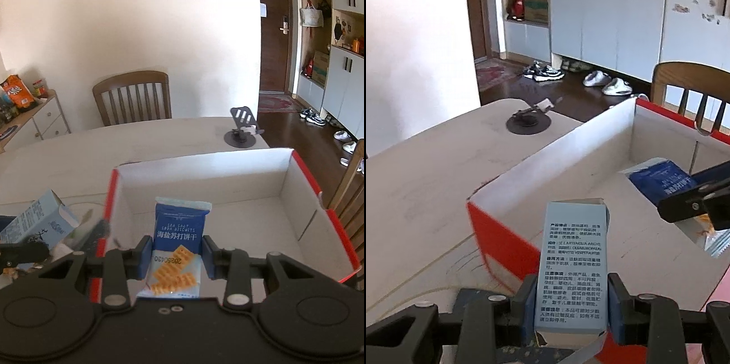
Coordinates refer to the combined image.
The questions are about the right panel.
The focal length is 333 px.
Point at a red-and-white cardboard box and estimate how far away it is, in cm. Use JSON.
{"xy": [504, 231], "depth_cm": 26.4}
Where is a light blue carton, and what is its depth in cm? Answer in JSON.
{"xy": [573, 266], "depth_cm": 13.7}
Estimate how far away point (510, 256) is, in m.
0.284
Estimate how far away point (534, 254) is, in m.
0.247
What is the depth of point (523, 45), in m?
2.760
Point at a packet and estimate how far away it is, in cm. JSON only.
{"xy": [657, 180], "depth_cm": 23.5}
